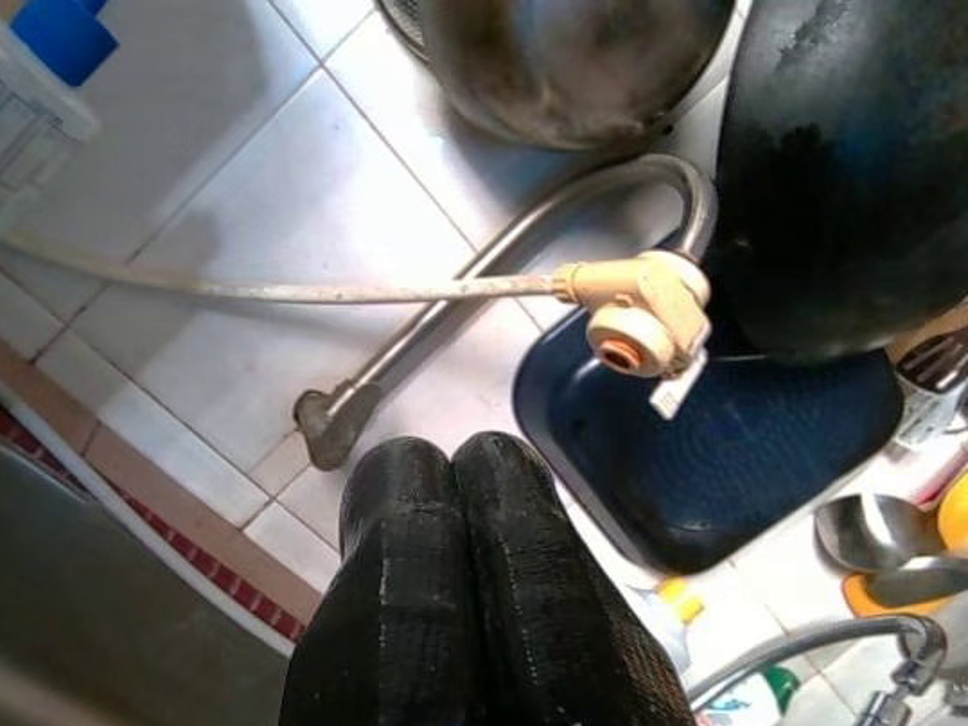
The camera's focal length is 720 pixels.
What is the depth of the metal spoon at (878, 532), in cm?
68.2
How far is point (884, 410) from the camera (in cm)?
58.1
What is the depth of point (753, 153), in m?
0.372
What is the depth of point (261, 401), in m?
0.521
